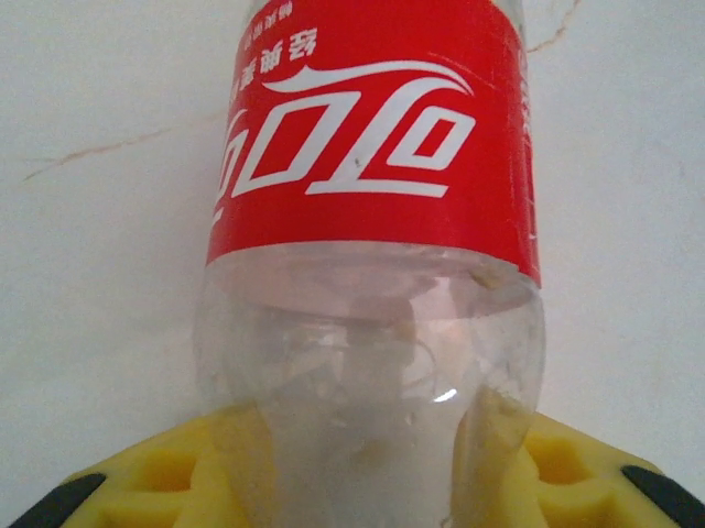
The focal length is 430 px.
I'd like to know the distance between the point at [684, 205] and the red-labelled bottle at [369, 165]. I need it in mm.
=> 141mm
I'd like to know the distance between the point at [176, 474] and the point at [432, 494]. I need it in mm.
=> 38mm
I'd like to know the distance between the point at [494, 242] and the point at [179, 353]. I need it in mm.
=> 80mm
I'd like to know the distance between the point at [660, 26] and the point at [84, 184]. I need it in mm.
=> 212mm
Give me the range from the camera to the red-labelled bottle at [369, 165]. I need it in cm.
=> 6.7cm
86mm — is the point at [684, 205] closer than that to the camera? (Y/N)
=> N
